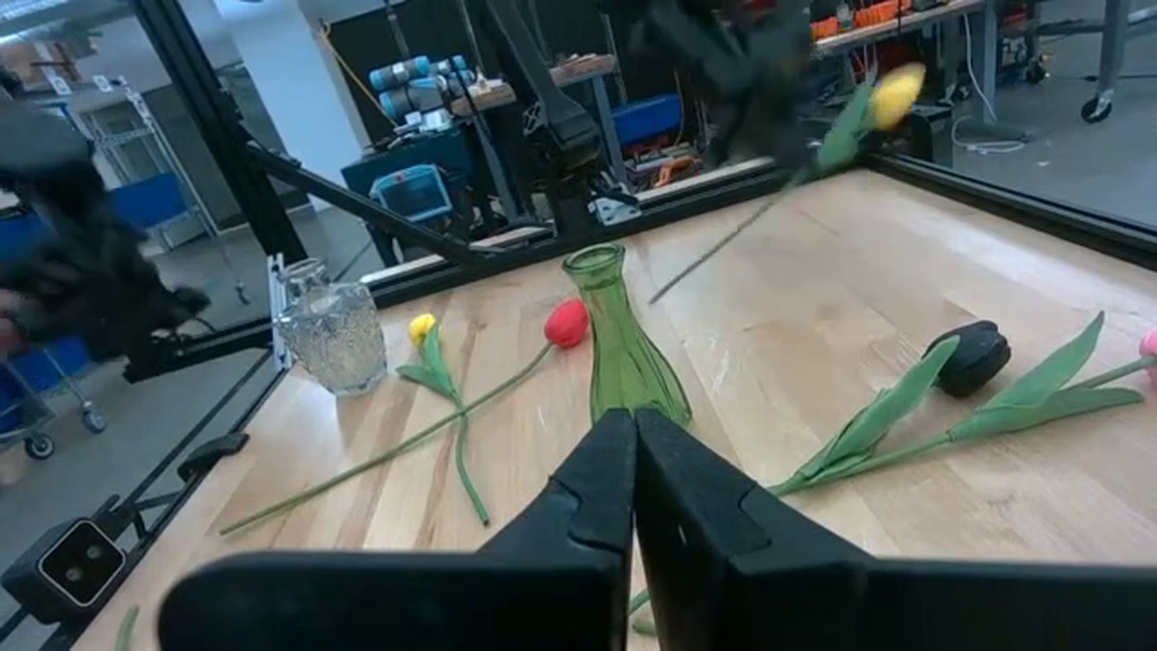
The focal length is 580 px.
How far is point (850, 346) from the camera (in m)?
0.40
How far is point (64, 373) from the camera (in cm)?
302.9
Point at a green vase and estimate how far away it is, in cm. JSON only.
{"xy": [633, 378], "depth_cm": 34.3}
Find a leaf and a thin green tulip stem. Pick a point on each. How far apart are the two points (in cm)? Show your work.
Leaf: at (897, 400), depth ~ 30.0 cm
Thin green tulip stem: at (1143, 362), depth ~ 30.5 cm
Difference in the image plane ~ 13.5 cm
Depth difference = 30.5 - 30.0 = 0.5 cm
Distance = sqrt(difference in the image plane**2 + depth difference**2) = sqrt(13.5**2 + 0.5**2) = 13.5 cm
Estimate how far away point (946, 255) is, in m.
0.47
